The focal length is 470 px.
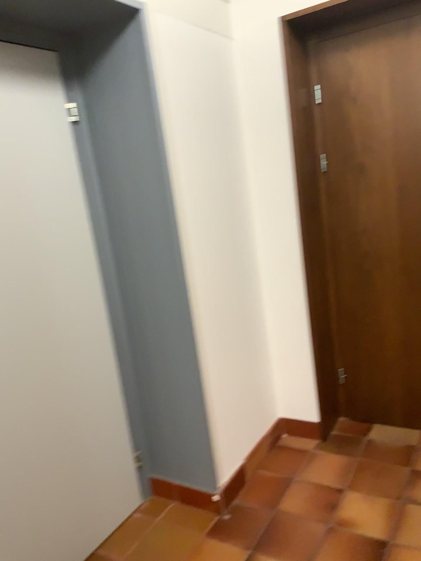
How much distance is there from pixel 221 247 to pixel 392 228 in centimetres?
92

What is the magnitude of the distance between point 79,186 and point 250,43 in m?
1.13

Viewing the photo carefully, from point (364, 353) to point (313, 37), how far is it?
173 centimetres

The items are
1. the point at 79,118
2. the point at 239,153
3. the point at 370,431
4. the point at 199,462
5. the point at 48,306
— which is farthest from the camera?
the point at 370,431

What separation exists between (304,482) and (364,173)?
158 centimetres

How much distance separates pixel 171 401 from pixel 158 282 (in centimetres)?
58

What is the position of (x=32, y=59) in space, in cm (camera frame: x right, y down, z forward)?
(-67, -82, 177)

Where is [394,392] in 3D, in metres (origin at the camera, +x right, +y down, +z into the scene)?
(1.04, 0.66, 2.62)

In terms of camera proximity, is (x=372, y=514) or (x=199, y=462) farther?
(x=199, y=462)

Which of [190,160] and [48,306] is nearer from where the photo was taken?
[48,306]

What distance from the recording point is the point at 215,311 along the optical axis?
2.14 meters

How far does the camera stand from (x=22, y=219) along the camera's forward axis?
1726 mm

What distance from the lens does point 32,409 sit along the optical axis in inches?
69.2

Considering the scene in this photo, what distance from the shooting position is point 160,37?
5.99ft

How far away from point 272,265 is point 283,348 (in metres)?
0.48

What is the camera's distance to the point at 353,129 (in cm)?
241

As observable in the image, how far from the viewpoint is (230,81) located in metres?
2.30

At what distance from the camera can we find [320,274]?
2590 millimetres

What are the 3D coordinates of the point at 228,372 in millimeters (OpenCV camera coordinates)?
(88, 469, 2232)

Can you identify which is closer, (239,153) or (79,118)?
(79,118)

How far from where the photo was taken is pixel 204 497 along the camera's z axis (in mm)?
2227

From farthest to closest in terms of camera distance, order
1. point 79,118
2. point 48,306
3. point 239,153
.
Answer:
1. point 239,153
2. point 79,118
3. point 48,306

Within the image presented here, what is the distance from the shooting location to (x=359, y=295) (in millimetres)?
2609
